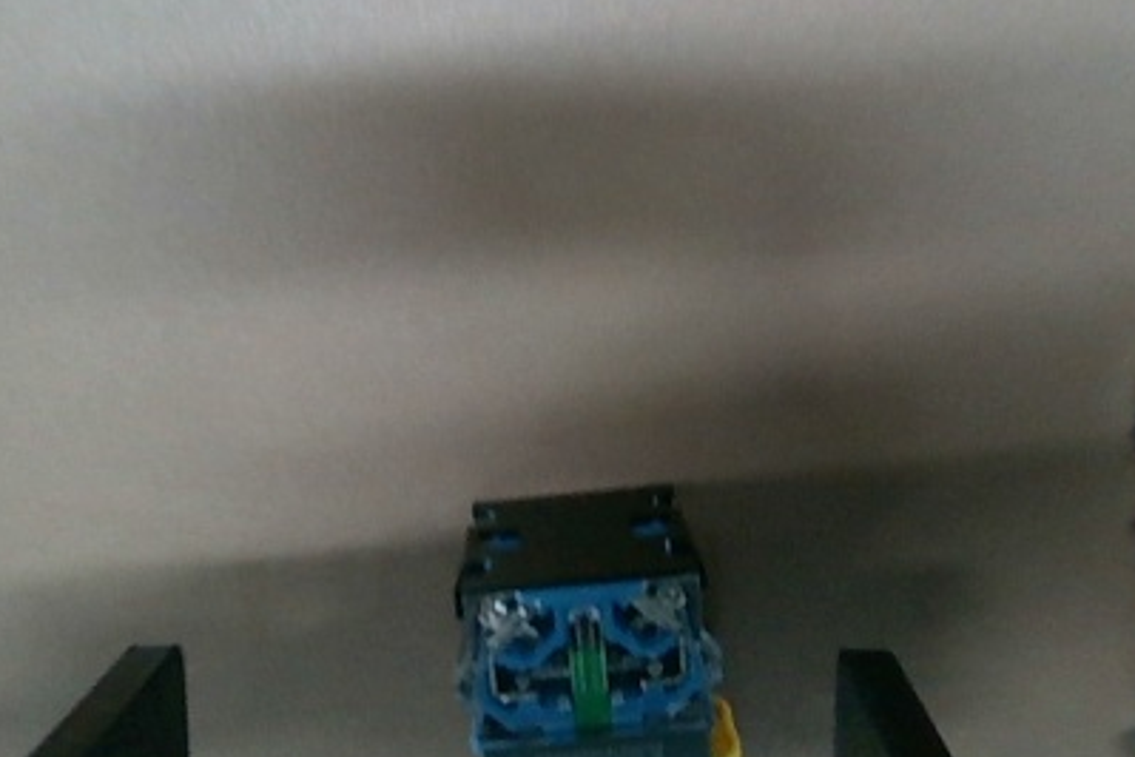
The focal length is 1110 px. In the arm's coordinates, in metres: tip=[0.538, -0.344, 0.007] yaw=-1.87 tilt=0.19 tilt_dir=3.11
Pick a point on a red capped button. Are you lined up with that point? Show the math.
Red capped button: pixel (590, 687)
Spot straight below the gripper: (514, 674)
Offset right in the picture ≈ 0.011 m
Offset up in the picture ≈ 0.001 m
Picture right, in the arm's axes = (cos(yaw), sin(yaw)) = (cos(-1.87), sin(-1.87)) = (-0.295, -0.956)
Picture up, in the arm's axes = (-sin(yaw), cos(yaw)) = (0.956, -0.295)
Move = offset right × picture right + offset up × picture up = 0.011 × (-0.295, -0.956) + 0.001 × (0.956, -0.295) = (-0.002, -0.011) m
Target = tip + move = (0.538, -0.344) + (-0.002, -0.011) = (0.536, -0.355) m
Length of the move = √((-0.002)² + (-0.011)²) = 0.011 m
Lined up (within 0.02 m)? 0.011 < 0.02, so yes
